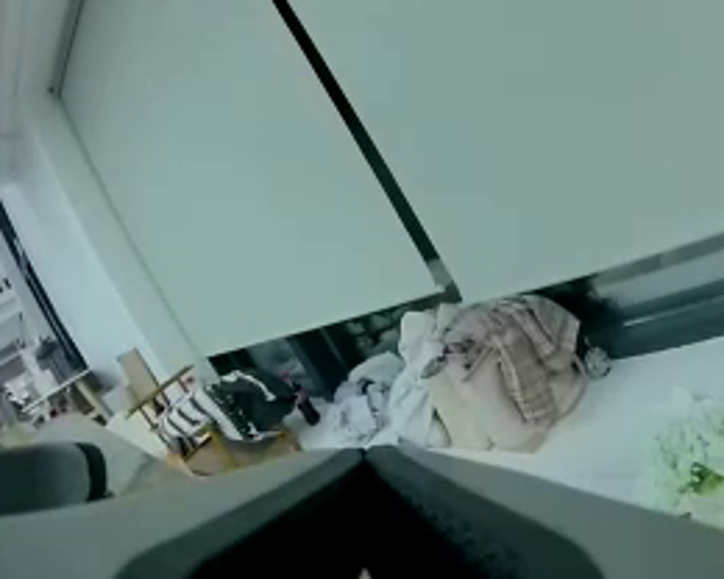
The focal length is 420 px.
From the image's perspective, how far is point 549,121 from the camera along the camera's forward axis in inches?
29.93

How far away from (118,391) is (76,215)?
1.775 m

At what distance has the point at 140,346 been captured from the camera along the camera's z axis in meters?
2.429

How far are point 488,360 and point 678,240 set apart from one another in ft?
1.557

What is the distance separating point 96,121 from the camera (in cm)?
195.3

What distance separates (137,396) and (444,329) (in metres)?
2.783

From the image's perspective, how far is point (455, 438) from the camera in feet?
3.510

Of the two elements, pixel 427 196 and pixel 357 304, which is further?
pixel 357 304

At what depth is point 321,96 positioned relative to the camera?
105.0cm

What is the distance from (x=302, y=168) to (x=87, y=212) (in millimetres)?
1770

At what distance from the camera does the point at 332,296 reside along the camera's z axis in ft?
4.670

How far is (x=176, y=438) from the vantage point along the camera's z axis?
4.977 ft

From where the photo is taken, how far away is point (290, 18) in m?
0.985

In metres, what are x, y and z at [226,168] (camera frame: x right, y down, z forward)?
(-0.493, -0.434, 1.436)

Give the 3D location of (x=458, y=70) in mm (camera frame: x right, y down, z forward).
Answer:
(209, -470, 816)

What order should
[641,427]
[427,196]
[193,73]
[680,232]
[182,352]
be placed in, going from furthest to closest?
[182,352], [193,73], [427,196], [641,427], [680,232]

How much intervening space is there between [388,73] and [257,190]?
2.165 feet

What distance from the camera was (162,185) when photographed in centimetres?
177.9

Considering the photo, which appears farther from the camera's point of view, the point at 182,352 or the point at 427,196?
the point at 182,352

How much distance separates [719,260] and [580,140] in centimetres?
62.8

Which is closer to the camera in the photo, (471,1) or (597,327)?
(471,1)

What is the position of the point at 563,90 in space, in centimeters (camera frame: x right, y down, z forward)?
(39.7, -38.2, 71.2)

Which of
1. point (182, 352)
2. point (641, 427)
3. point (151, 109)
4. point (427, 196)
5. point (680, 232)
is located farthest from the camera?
point (182, 352)
